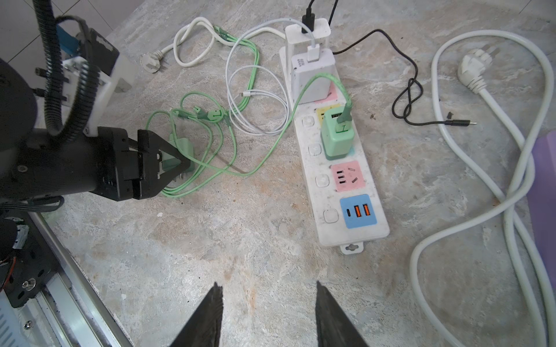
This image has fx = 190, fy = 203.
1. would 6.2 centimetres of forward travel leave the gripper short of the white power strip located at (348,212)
Yep
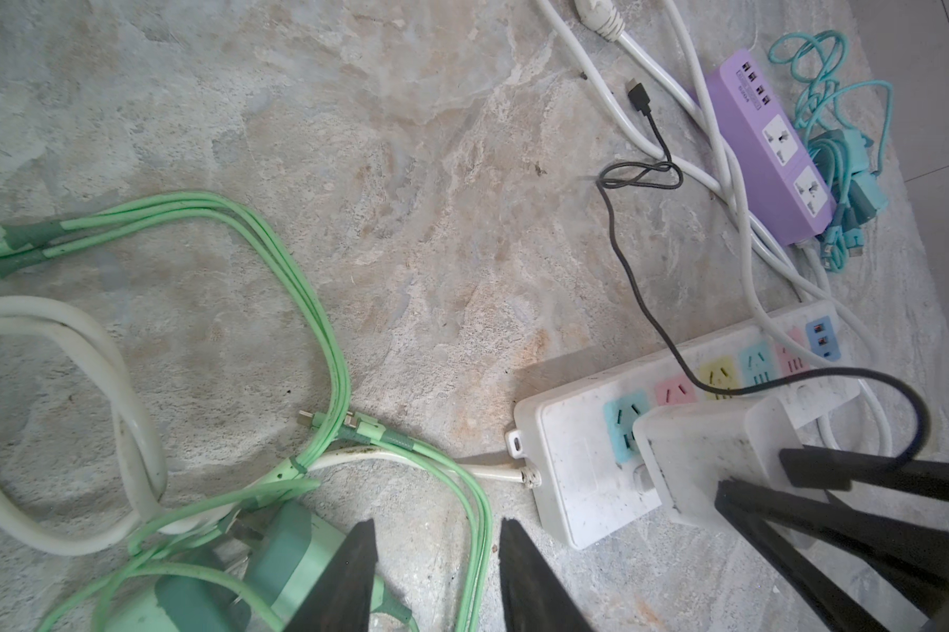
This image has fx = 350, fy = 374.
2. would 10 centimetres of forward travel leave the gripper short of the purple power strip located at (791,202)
Yep
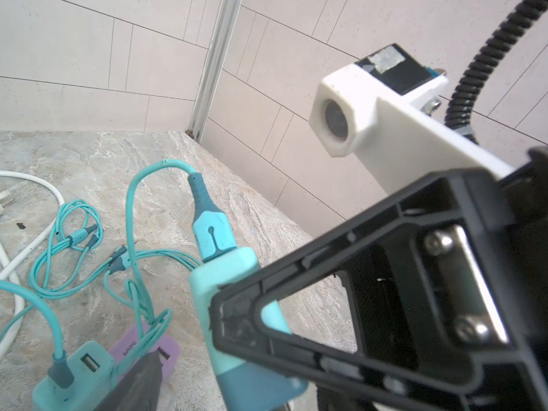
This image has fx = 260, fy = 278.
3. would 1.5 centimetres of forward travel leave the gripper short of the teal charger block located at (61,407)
Yep
